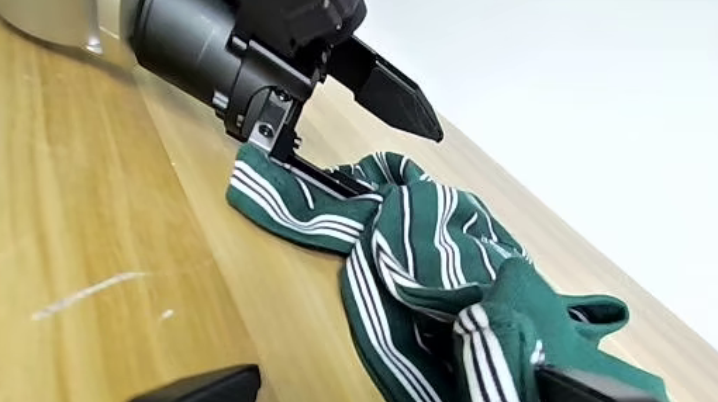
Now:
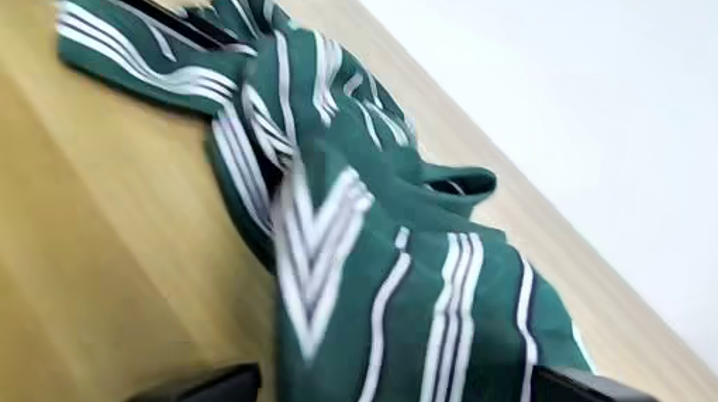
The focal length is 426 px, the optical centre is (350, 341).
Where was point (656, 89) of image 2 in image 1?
out of view
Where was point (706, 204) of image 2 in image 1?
out of view
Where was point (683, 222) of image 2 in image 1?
out of view
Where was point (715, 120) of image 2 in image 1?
out of view
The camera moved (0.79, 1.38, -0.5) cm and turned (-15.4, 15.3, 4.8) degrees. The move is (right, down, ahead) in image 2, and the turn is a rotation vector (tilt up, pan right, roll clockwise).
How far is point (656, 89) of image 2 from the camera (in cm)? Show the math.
Same point in image 1: out of view, so can't triangulate
Estimated depth: about 52.2 cm
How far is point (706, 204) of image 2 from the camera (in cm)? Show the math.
Same point in image 1: out of view, so can't triangulate
Estimated depth: about 55.7 cm
